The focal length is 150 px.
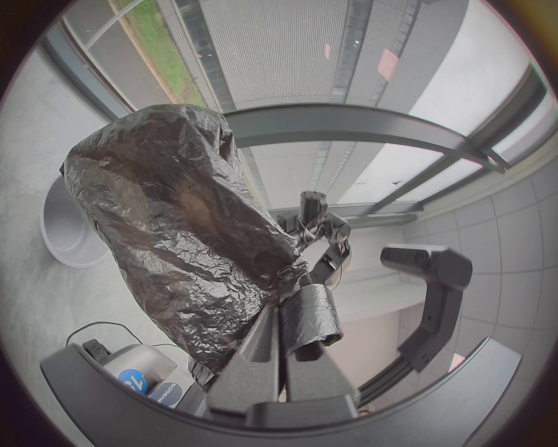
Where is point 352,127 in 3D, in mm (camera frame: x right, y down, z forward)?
(302, -400, 518)

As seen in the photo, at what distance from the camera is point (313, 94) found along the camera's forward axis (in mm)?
496

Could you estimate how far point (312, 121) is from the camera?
0.520 metres

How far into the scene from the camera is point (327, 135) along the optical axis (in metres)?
0.540

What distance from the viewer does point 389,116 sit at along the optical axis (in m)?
0.525

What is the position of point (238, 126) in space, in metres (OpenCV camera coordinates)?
(-0.162, -0.390, 0.519)

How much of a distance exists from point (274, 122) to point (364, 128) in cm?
37.8

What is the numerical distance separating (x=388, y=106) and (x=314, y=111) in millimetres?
398

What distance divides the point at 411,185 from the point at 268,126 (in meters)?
1.678

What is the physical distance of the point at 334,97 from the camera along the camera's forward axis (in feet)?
1.658

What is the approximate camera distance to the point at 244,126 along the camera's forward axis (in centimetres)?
51.9

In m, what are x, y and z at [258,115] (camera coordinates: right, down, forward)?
(-0.085, -0.442, 0.527)

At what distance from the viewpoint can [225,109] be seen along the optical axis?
1.700 ft

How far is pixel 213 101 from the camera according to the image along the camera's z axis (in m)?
0.466

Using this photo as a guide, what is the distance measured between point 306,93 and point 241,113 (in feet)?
0.932

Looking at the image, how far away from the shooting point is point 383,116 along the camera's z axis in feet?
1.723

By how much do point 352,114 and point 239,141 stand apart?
1.655ft

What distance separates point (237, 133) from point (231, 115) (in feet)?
0.367
